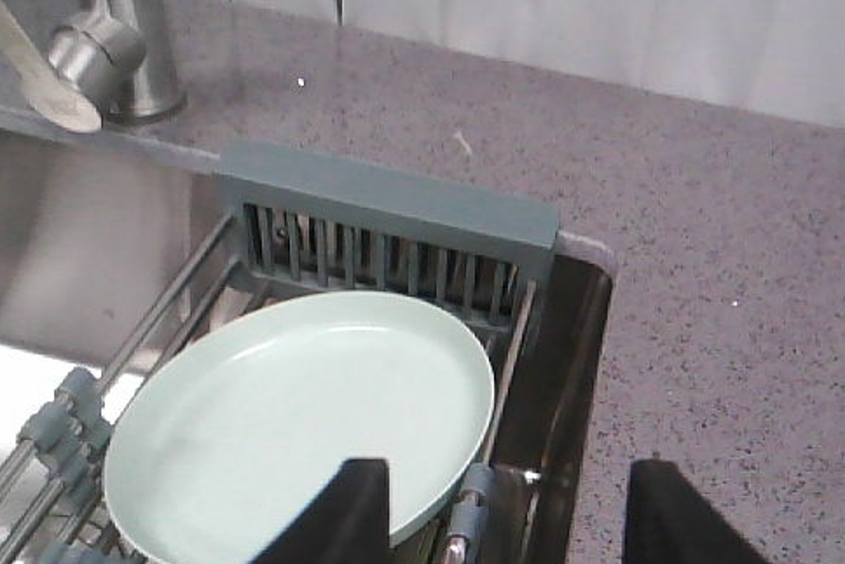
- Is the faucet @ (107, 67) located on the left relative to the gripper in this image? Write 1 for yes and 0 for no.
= 1
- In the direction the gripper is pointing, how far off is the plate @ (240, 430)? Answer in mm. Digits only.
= 279
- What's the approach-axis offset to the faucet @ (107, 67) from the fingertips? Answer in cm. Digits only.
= 37.1
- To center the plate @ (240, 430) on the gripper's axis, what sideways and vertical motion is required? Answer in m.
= 0.131 left, 0.142 down
